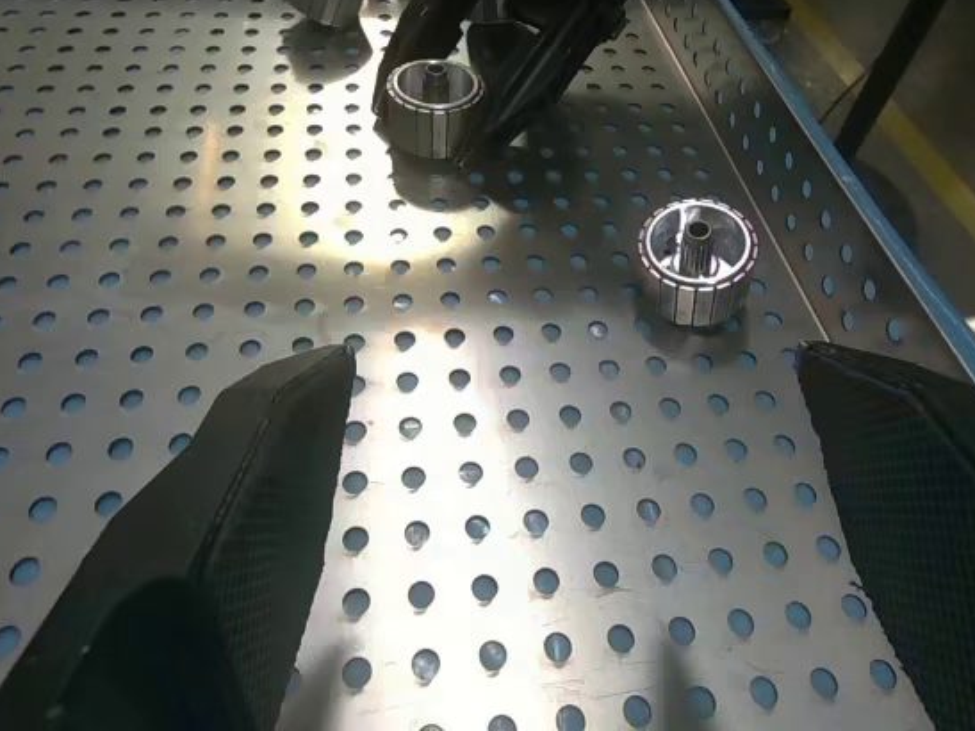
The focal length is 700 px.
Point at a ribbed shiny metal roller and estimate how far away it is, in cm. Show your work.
Pixel: (699, 241)
Edges: (697, 200), (697, 325)
Span in pixels = 325 - 200 = 125 px
Real span ≈ 3.9 cm
Distance = focal length × real span / span in pixels = 700 × 3.9 / 125 = 21.8 cm
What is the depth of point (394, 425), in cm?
19.0
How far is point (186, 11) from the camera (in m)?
0.316
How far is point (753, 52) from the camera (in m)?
0.272
